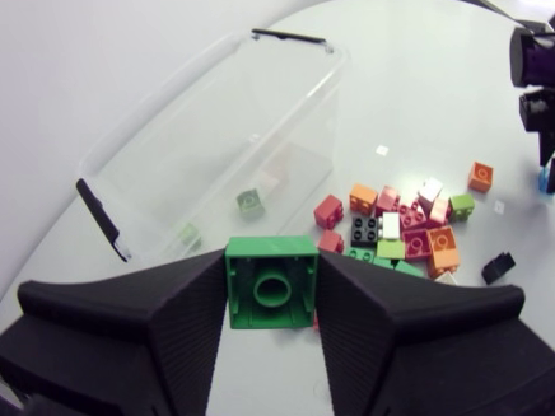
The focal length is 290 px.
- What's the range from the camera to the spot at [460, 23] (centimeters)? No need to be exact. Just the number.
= 54
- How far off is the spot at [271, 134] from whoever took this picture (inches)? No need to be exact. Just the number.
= 8
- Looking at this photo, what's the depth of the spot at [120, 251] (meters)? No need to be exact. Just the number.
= 0.19
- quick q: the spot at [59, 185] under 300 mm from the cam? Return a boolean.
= False
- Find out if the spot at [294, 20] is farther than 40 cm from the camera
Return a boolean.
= True
